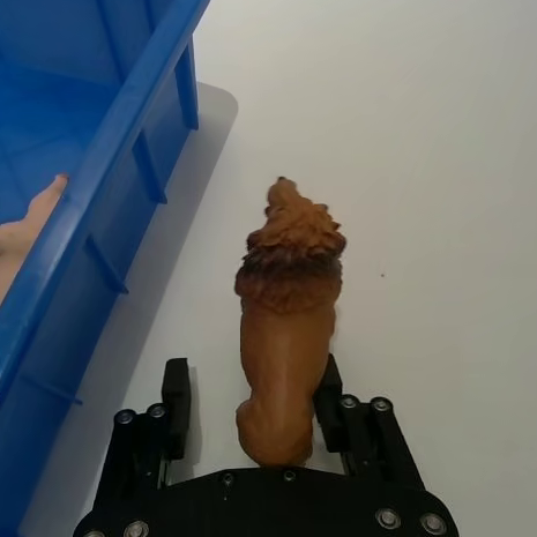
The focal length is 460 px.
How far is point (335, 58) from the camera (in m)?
0.26
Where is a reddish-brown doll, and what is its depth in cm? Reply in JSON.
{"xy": [288, 282], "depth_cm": 14.2}
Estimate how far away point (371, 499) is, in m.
0.11
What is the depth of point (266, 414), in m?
0.14
